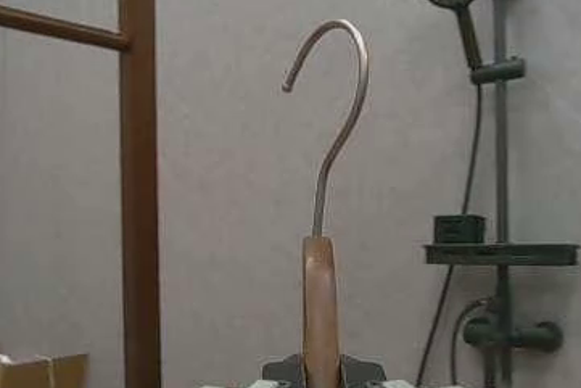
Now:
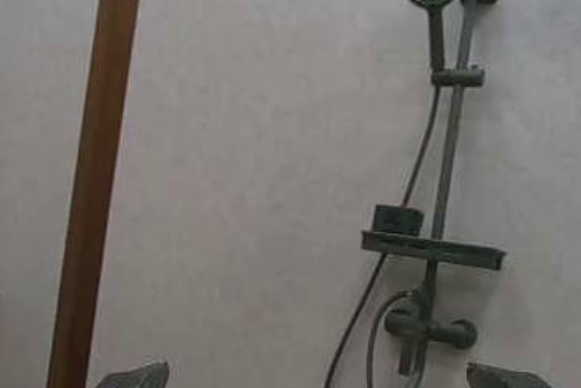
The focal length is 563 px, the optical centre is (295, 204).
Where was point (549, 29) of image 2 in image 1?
out of view
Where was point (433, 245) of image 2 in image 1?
[499, 249]
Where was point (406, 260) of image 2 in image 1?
[474, 268]
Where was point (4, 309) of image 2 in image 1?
[94, 367]
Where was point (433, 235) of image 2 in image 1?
[499, 239]
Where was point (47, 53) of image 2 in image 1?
[96, 117]
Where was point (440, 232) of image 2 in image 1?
[505, 235]
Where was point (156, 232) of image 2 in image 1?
[223, 273]
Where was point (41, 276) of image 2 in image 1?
[122, 329]
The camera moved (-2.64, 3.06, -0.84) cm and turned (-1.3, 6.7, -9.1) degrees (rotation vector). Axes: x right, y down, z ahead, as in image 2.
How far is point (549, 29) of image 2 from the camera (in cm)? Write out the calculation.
Match in image 1: out of view, so can't triangulate
Estimated depth ≈ 114.4 cm
